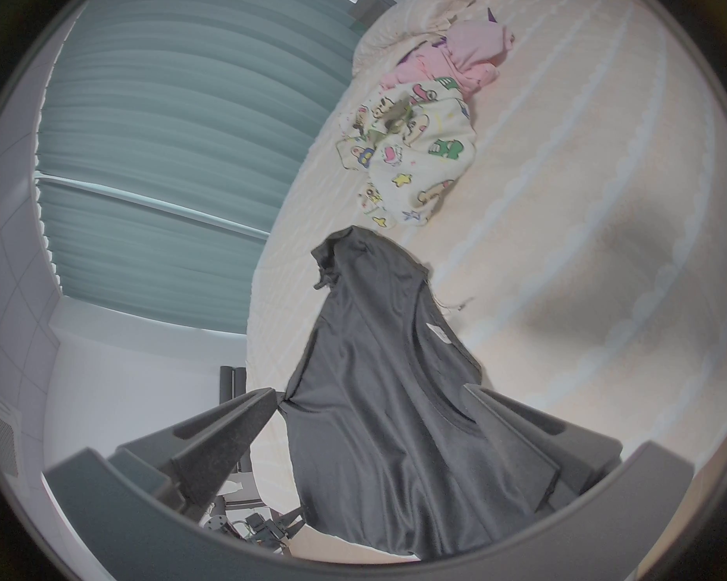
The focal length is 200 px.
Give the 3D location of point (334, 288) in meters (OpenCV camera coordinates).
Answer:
(-0.054, -0.003, 0.375)

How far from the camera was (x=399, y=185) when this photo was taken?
0.692ft

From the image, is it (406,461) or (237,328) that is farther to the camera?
(237,328)

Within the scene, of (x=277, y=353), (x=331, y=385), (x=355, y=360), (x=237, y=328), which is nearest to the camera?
(x=355, y=360)

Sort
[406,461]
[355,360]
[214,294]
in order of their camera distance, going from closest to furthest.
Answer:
[406,461], [355,360], [214,294]

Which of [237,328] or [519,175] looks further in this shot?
[237,328]

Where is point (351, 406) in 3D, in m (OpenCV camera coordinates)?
(-0.017, 0.169, 0.271)

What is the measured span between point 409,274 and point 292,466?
1.849 feet

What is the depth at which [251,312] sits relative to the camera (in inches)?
46.86

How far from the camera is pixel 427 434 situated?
0.592 feet

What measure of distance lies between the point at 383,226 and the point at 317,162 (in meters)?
0.656

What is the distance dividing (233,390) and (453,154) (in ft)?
8.856

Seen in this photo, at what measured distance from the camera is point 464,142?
196 millimetres

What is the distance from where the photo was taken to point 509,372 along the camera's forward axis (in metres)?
0.143

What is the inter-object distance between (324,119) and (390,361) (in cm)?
152.8

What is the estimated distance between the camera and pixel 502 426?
0.054 meters

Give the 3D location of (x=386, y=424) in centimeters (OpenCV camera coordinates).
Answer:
(3.0, 16.8, 22.6)

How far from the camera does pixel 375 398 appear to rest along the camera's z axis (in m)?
0.250

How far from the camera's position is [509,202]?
163 mm

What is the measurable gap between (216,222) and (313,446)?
167.7cm

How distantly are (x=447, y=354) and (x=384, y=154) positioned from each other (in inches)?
10.93

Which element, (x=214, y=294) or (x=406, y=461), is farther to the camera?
(x=214, y=294)

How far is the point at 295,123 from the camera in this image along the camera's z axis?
1.053 metres
